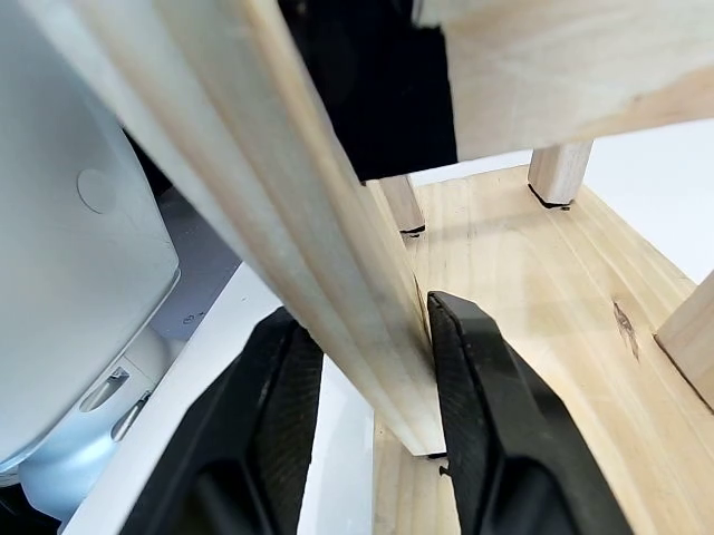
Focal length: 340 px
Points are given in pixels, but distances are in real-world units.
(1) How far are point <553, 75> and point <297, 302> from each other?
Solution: 5.6 cm
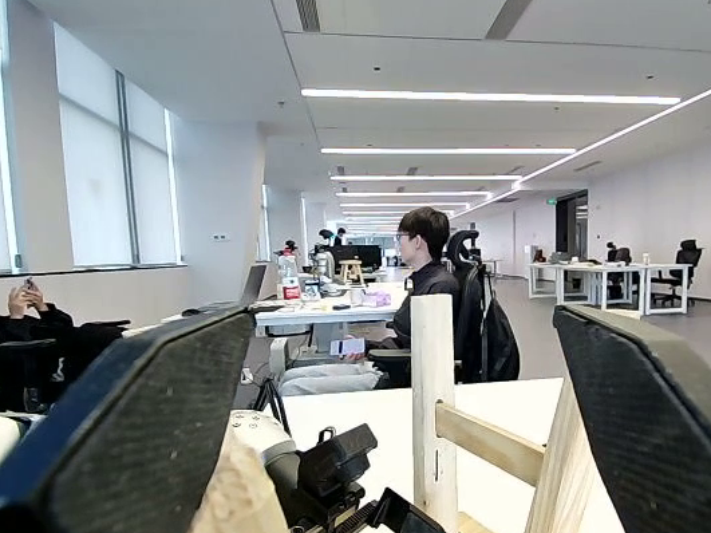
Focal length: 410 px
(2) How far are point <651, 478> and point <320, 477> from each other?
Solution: 23.5 cm
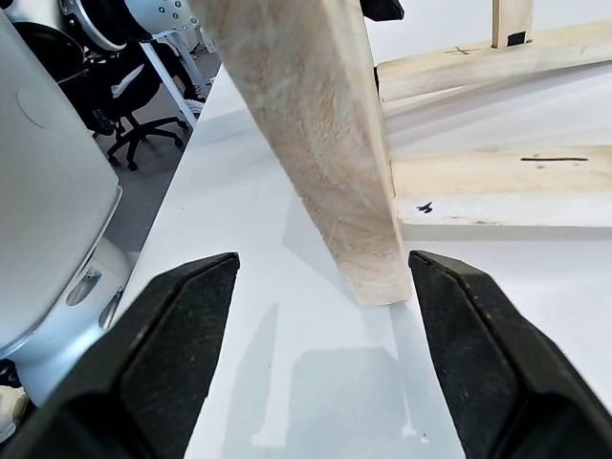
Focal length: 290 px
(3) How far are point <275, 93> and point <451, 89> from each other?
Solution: 24.0 cm
